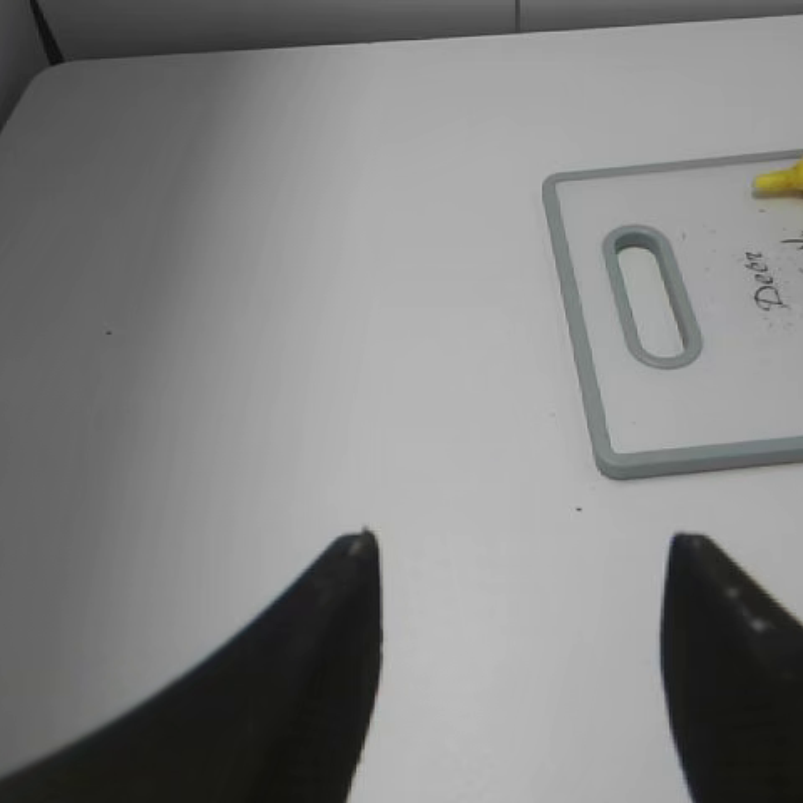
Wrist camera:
the board seen at (768, 450) distance along gripper axis (m)	0.25
the board seen at (768, 450) L-R distance from jaws (m)	0.12 right
